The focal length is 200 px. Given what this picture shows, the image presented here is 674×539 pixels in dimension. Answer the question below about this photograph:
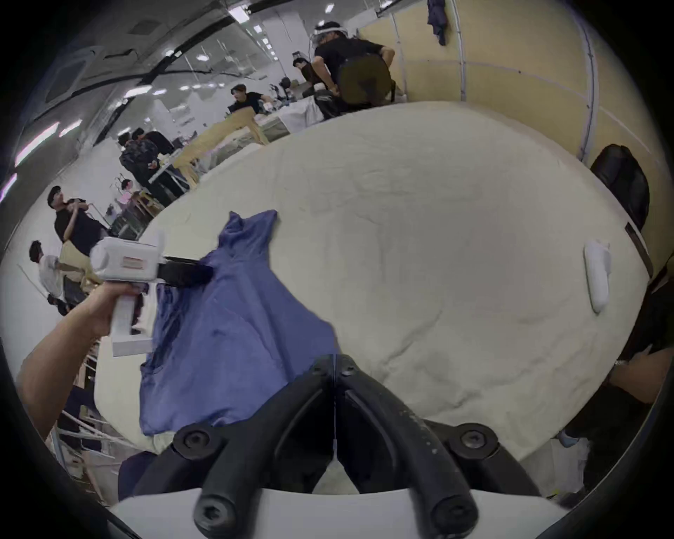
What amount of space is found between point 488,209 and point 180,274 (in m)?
0.538

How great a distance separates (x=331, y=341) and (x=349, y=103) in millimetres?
1508

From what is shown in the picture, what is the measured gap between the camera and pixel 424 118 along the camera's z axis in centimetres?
53.9

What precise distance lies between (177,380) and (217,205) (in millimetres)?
514

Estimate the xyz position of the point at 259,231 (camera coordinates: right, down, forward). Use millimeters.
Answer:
(-142, -71, 343)

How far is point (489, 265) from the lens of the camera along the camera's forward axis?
0.205m

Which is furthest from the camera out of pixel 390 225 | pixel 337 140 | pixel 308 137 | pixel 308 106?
pixel 308 106

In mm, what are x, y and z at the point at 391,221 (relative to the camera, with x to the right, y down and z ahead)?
(82, -74, 289)

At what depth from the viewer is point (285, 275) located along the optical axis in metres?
0.289

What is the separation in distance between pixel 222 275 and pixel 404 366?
31.2 cm

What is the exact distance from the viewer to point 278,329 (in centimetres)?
22.7

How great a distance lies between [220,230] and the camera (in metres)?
0.433

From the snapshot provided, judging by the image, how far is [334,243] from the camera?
29.6 centimetres

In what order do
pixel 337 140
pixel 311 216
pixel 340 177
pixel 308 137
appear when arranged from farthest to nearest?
pixel 308 137, pixel 337 140, pixel 340 177, pixel 311 216

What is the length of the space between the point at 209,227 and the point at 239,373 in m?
0.430

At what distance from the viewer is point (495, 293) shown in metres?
0.185

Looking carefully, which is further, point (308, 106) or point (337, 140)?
point (308, 106)

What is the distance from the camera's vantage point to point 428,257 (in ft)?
0.782

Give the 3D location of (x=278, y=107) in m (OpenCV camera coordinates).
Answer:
(-0.781, -2.151, 1.990)

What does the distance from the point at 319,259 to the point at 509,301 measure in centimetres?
25.9

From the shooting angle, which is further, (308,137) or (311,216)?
(308,137)

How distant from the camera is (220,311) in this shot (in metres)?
0.268

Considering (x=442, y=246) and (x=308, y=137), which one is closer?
(x=442, y=246)
